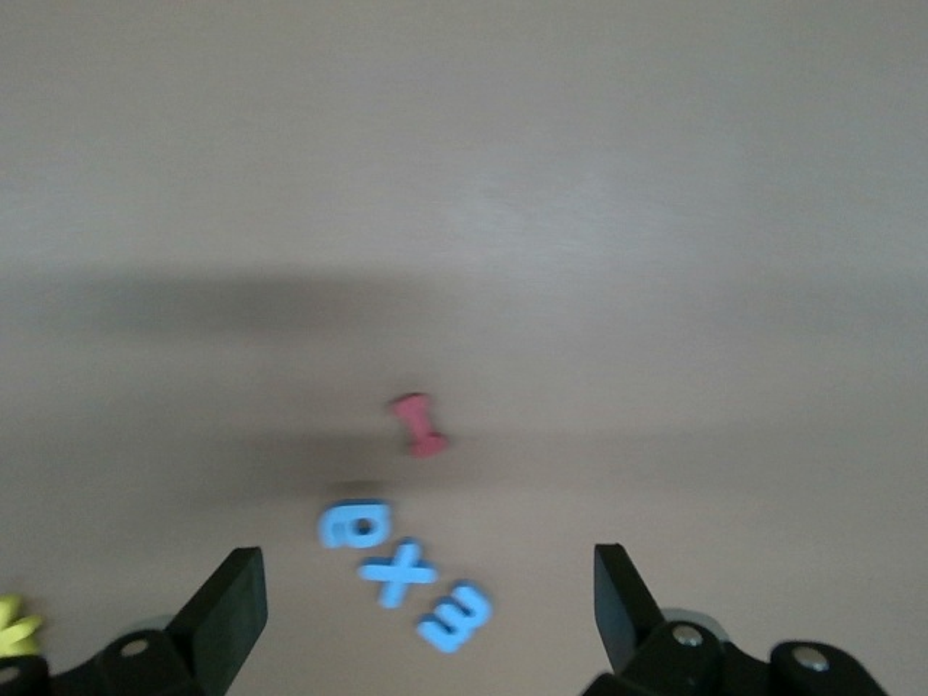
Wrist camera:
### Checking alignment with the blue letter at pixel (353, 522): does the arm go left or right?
Left.

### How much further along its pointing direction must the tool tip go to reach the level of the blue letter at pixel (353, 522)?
Approx. 12.5 centimetres.

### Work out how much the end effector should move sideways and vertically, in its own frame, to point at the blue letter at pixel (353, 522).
Left by 4.8 centimetres and down by 4.5 centimetres.

